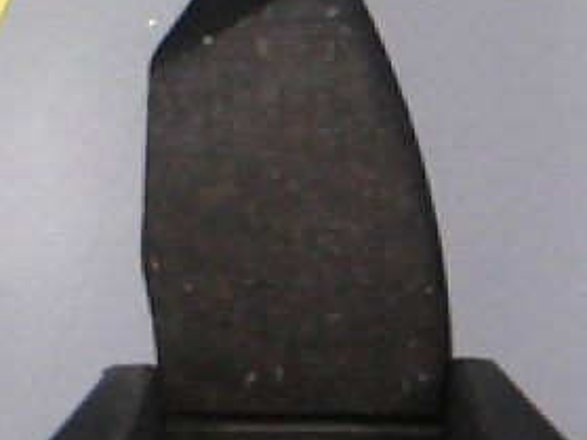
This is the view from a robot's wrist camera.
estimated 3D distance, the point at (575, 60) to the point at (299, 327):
143.0 centimeters
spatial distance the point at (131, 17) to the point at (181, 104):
144.9 centimeters
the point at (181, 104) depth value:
12.0 centimeters
